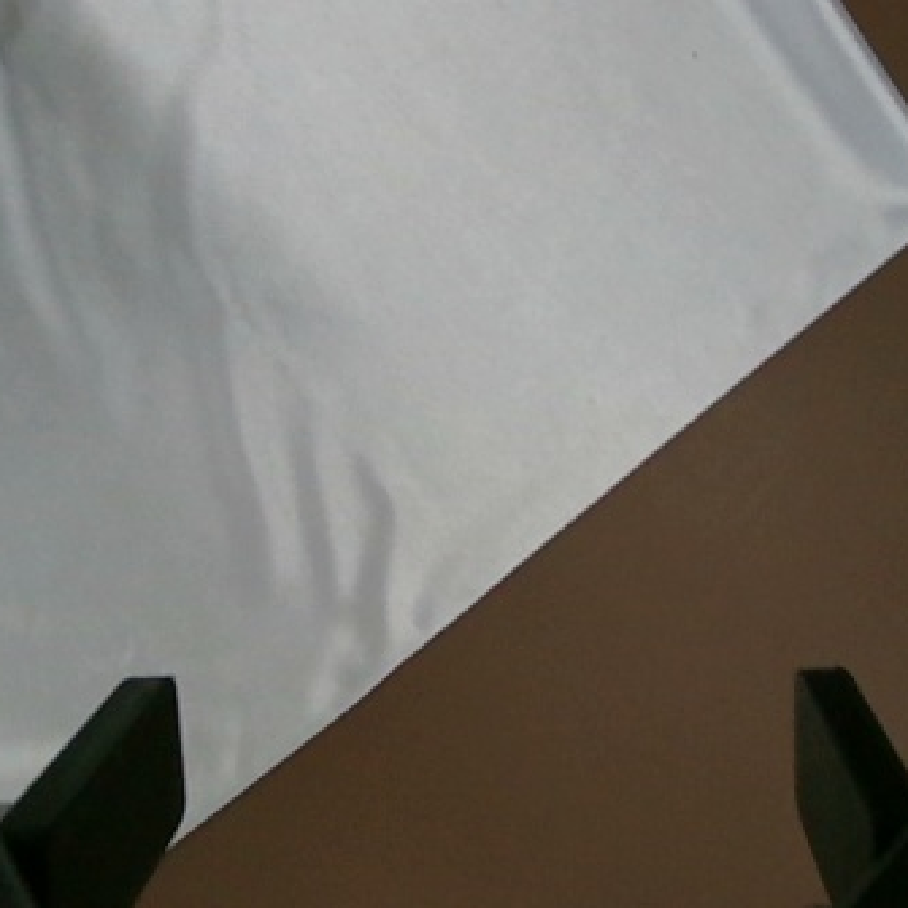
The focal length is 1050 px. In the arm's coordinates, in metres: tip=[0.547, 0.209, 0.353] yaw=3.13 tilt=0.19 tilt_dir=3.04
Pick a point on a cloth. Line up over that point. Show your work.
Cloth: at (425, 125)
Where the gripper would land: (390, 336)
Offset right in the image ≈ 0.020 m
Offset up in the image ≈ 0.101 m
Image right, in the arm's axes = (cos(yaw), sin(yaw)) = (cos(3.13), sin(3.13)) = (-1.000, 0.012)
Image up, in the arm's axes = (-sin(yaw), cos(yaw)) = (-0.012, -1.000)
Move = offset right × image right + offset up × image up = 0.020 × (-1.000, 0.012) + 0.101 × (-0.012, -1.000) = (-0.021, -0.101) m
Goal = tip + move = (0.547, 0.209) + (-0.021, -0.101) = (0.526, 0.108) m
Length of the move = √((-0.021)² + (-0.101)²) = 0.103 m
Lined up before moving (within 0.02 m)? 0.103 ≥ 0.02, so no
